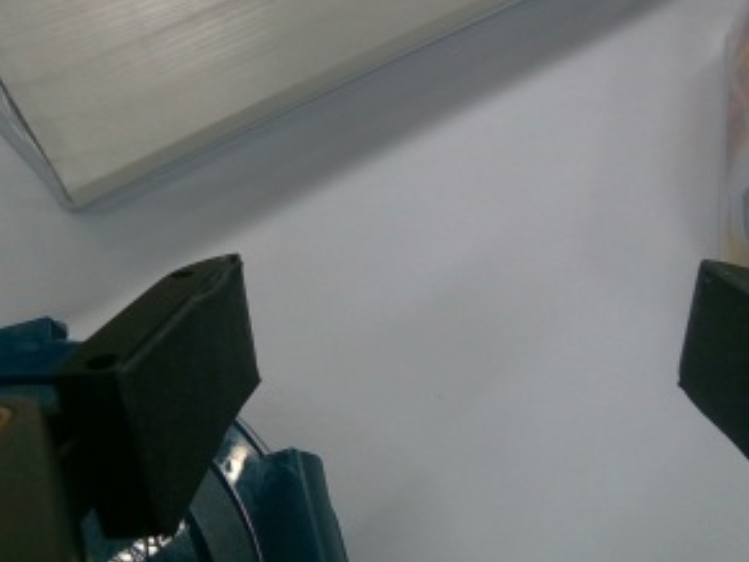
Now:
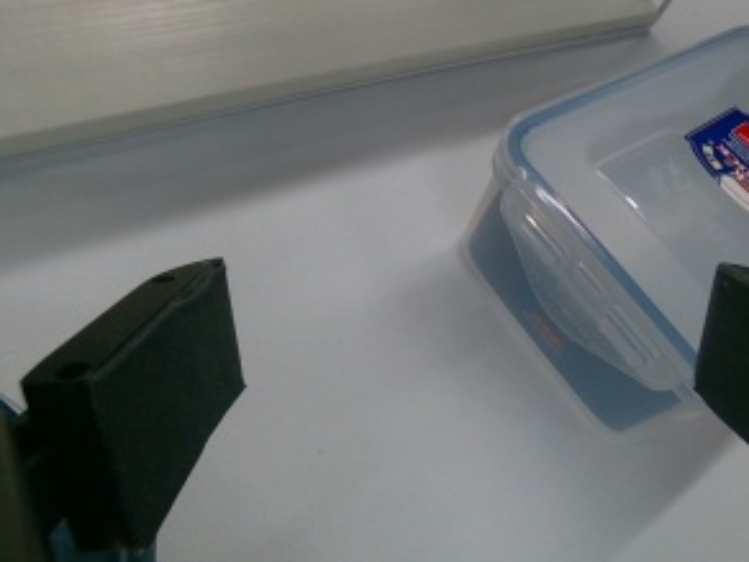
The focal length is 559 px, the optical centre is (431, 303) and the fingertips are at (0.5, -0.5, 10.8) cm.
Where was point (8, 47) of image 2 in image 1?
[102, 91]
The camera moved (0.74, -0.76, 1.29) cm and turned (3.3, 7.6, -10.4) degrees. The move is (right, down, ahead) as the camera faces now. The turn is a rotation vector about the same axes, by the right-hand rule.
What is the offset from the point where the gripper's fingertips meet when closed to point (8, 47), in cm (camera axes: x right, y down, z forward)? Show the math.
Match in image 1: (102, 91)
Lens distortion: small
Corrected for the turn = (102, 91) rotated by (-3.3, -7.6, 10.4) degrees = (49, 44)
Parallax in x = 49 - 8 = 41 px
Pixels from centre = 49 - 431 = -382 px
Depth = (focal length * move right - pixels from centre * move ahead) / parallax = (559 * 0.74 - (-382) * 1.29) / 41 = (413.66 - (-492.78)) / 41 = 906.44 / 41 = 22.1 cm
Right of the camera: about -16.9 cm
Down from the camera: about -10.2 cm
From the fingertips = (right, down, depth) - fingertips = (-16.9, -10.2, 22.1) - (0.5, -0.5, 10.8) = (-17.4, -9.7, 11.3) cm
Between the fingers? no
